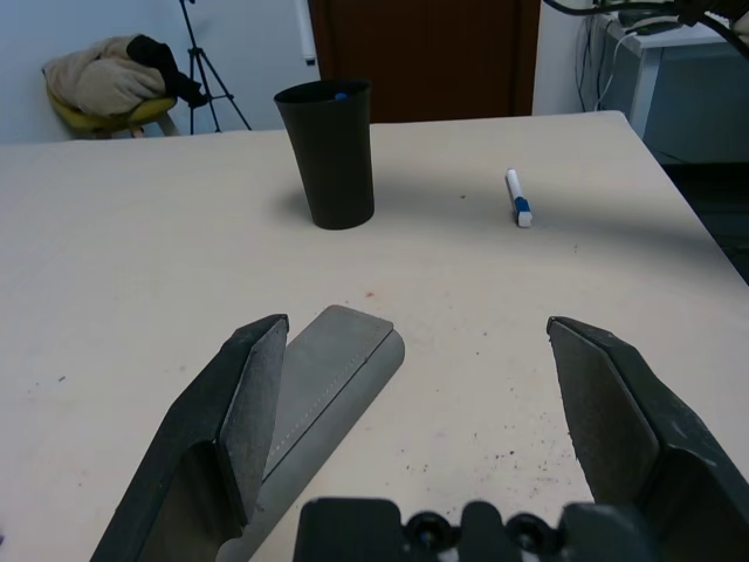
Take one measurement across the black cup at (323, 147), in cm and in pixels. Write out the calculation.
Real span ≈ 13.1 cm
Opposite edges: (322, 81), (326, 229)
Apparent span = √((326 − 322)² + (229 − 81)²) = 148 px
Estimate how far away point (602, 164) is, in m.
0.46
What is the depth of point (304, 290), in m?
0.35
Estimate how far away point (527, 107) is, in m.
1.74
